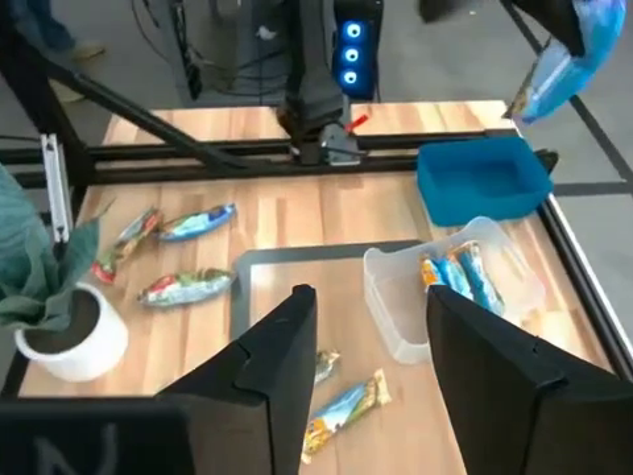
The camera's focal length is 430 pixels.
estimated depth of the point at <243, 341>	7.6cm
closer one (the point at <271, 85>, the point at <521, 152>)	the point at <521, 152>
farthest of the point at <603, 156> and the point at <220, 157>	the point at <603, 156>
